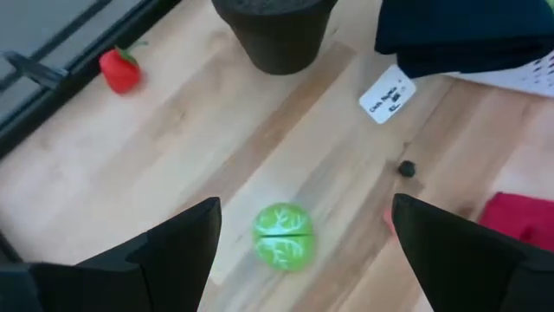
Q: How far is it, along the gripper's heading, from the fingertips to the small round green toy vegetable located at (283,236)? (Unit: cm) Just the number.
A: 8.4
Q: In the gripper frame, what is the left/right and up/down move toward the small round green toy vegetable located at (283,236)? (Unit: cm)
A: 0.7 left, 7.3 down
